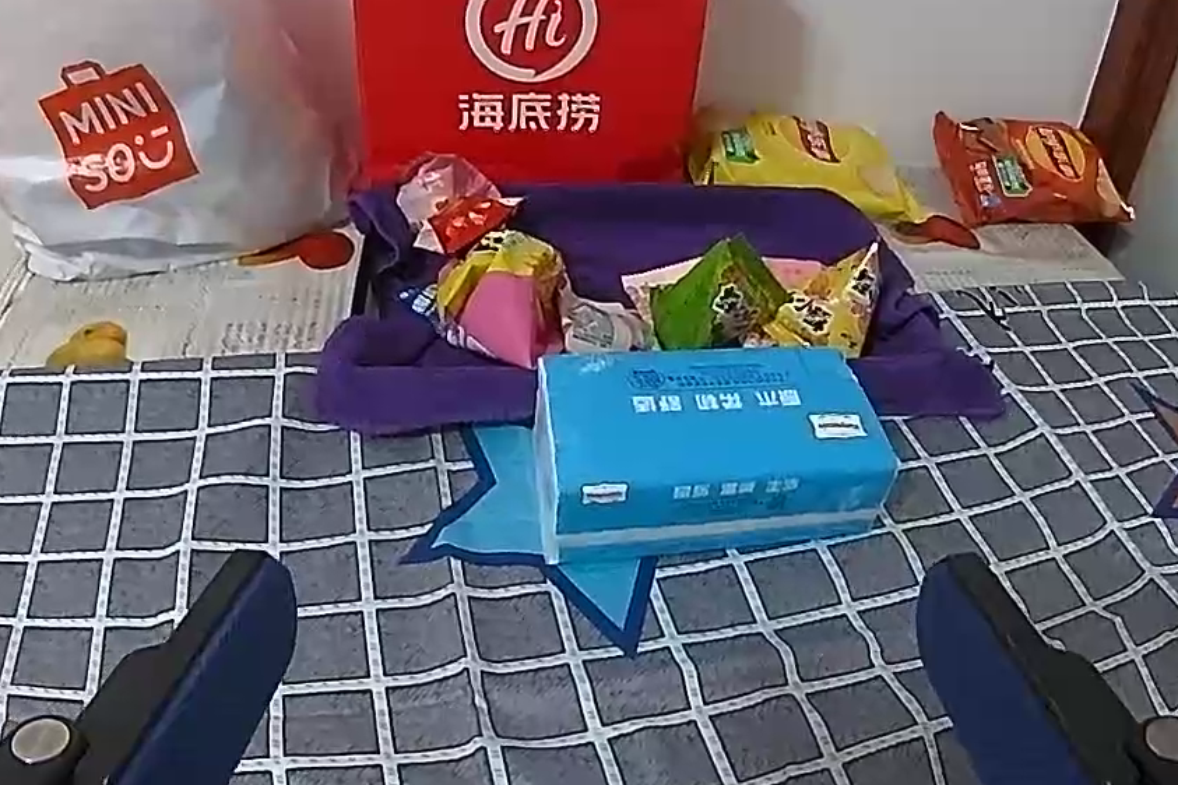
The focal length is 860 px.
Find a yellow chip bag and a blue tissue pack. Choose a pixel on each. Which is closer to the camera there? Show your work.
Yellow chip bag: at (805, 161), depth ~ 64.3 cm
Blue tissue pack: at (707, 461), depth ~ 35.8 cm
Depths: 35.8 < 64.3
Answer: blue tissue pack
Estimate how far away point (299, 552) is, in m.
0.365
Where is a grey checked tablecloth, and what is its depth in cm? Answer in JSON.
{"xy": [484, 754], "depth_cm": 29.2}
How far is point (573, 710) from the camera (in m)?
0.315
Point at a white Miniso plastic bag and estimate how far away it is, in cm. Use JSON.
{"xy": [120, 70], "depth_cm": 43.6}
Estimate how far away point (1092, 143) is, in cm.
72.2
